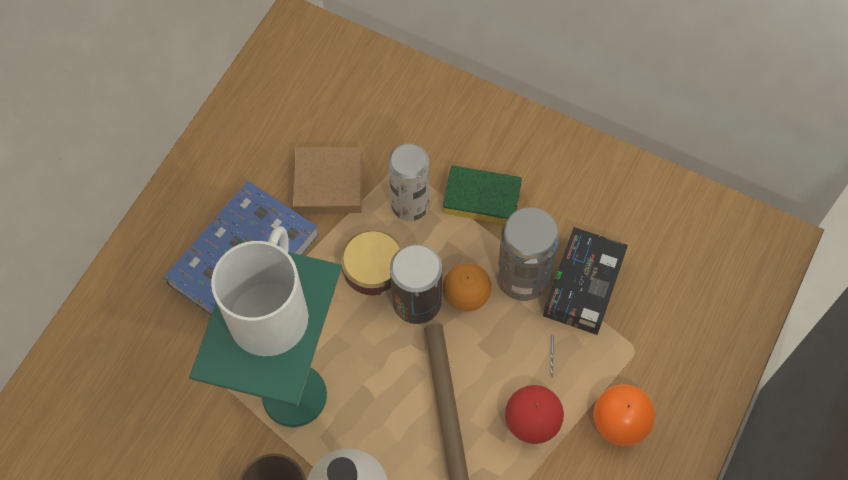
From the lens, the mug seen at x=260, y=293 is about 1.28m away.
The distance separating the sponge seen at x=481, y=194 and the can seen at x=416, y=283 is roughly 0.22m.
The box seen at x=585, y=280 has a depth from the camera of 1.55m.
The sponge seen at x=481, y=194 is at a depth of 1.62m.
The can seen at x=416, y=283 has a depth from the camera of 1.46m.
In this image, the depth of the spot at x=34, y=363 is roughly 1.55m.
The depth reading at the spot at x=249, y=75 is 1.73m.
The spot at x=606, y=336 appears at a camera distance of 1.56m.
